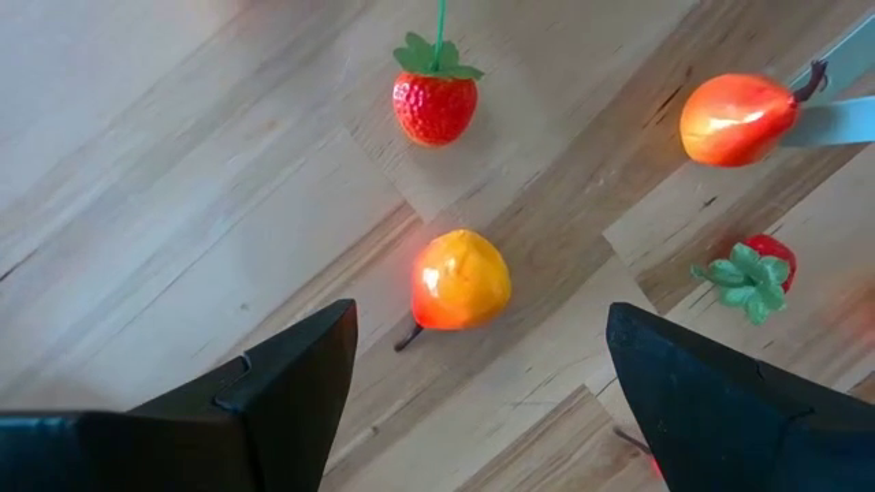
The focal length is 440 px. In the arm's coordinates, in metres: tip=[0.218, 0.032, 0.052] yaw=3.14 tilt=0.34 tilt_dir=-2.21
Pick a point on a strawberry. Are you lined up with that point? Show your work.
Strawberry: at (752, 278)
Spot straight below the gripper: (459, 307)
Gap right in the image: about 0.112 m
Gap up in the image: about 0.004 m
Image right, in the arm's axes = (cos(yaw), sin(yaw)) = (cos(3.14), sin(3.14)) = (-1.000, 0.002)
Image up, in the arm's axes = (-sin(yaw), cos(yaw)) = (-0.002, -1.000)
Move = gap right * image right + gap up * image up = 0.112 * (-1.000, 0.002) + 0.004 * (-0.002, -1.000) = (-0.112, -0.004) m
New position = tip + move = (0.218, 0.032) + (-0.112, -0.004) = (0.106, 0.028) m
Distance to move = sqrt((-0.112)^2 + (-0.004)^2) = 0.112 m
Lined up (within 0.02 m)? 0.112 >= 0.02, so no
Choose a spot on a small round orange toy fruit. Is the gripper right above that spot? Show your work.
Small round orange toy fruit: at (460, 280)
Spot straight below the gripper: (459, 307)
Gap right in the image: about 0.000 m
Gap up in the image: about 0.008 m
Image right, in the arm's axes = (cos(yaw), sin(yaw)) = (cos(3.14), sin(3.14)) = (-1.000, 0.002)
Image up, in the arm's axes = (-sin(yaw), cos(yaw)) = (-0.002, -1.000)
Move = gap right * image right + gap up * image up = 0.000 * (-1.000, 0.002) + 0.008 * (-0.002, -1.000) = (0.000, -0.008) m
New position = tip + move = (0.218, 0.032) + (0.000, -0.008) = (0.218, 0.024) m
Distance to move = sqrt(0.000^2 + (-0.008)^2) = 0.008 m
Lined up (within 0.02 m)? 0.008 < 0.02, so yes
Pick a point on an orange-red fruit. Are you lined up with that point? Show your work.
Orange-red fruit: at (432, 100)
Spot straight below the gripper: (459, 307)
Gap right in the image: about -0.006 m
Gap up in the image: about 0.061 m
Image right, in the arm's axes = (cos(yaw), sin(yaw)) = (cos(3.14), sin(3.14)) = (-1.000, 0.002)
Image up, in the arm's axes = (-sin(yaw), cos(yaw)) = (-0.002, -1.000)
Move = gap right * image right + gap up * image up = -0.006 * (-1.000, 0.002) + 0.061 * (-0.002, -1.000) = (0.006, -0.061) m
New position = tip + move = (0.218, 0.032) + (0.006, -0.061) = (0.224, -0.029) m
Distance to move = sqrt(0.006^2 + (-0.061)^2) = 0.061 m
Lined up (within 0.02 m)? 0.061 >= 0.02, so no
